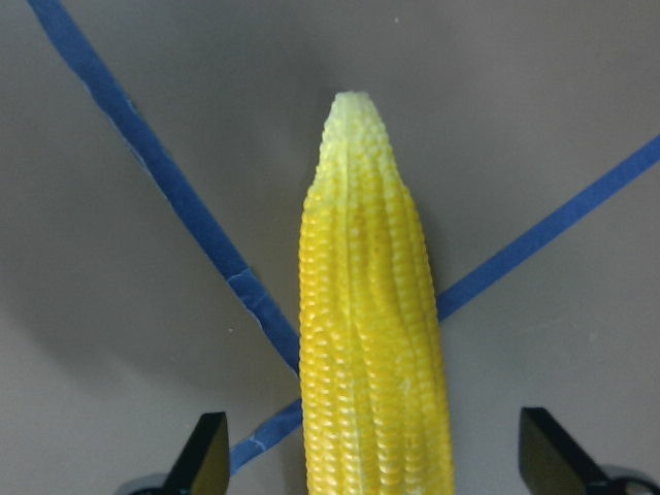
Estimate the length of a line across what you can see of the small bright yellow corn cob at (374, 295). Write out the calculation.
Real span ≈ 4.7 cm
Opposite edges: (300, 301), (433, 291)
Apparent span = √((433 - 300)² + (301 - 291)²) = 133 px
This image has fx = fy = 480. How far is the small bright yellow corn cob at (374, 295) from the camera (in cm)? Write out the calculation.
Distance = focal length × real span / apparent span = 480 × 4.7 / 133 = 17.0 cm
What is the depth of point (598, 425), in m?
0.221
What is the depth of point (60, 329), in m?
0.172
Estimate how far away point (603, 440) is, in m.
0.223
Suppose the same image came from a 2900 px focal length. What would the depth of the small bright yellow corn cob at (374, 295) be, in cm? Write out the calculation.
Distance = focal length × real span / apparent span = 2900 × 4.7 / 133 = 102.5 cm
